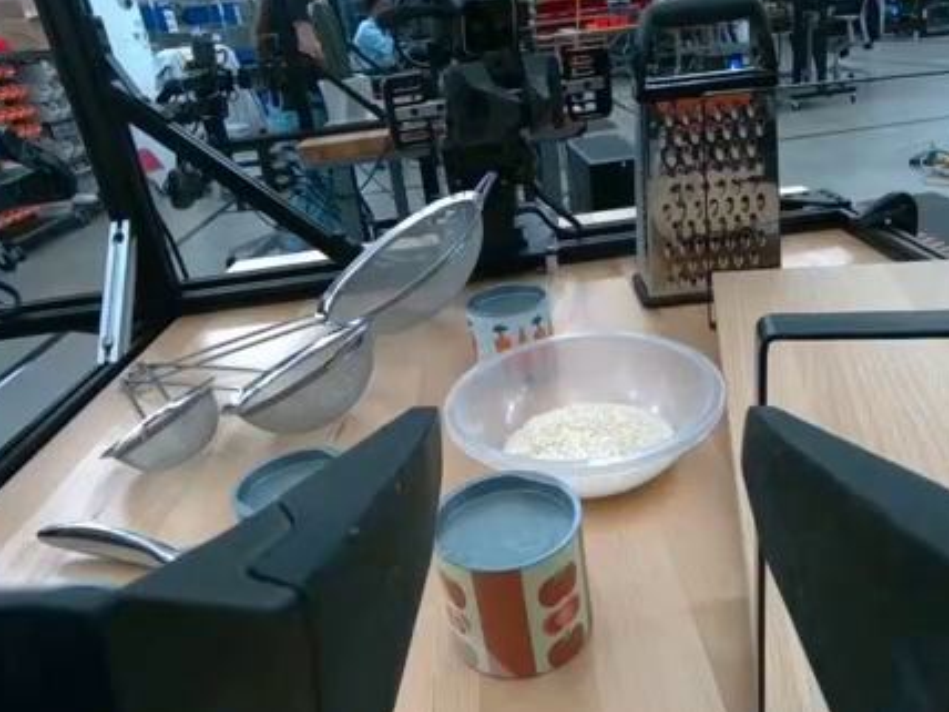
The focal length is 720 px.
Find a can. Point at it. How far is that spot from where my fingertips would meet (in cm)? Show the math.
Where the fingertips would meet: pixel (606, 449), depth ≈ 10.9 cm
Can: pixel (508, 515), depth ≈ 30.3 cm
Ahead = object depth − fingertip depth = 30.3 − 10.9 = 19.4 cm
Right of the fingertips ≈ -2.2 cm
Down from the fingertips ≈ 6.1 cm
Distance = √(ahead² + right² + down²) = √(19.4² + (-2.2)² + 6.1²) = 20.5 cm
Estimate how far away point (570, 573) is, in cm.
28.3
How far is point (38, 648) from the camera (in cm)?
3.4
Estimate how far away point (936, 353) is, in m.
0.41
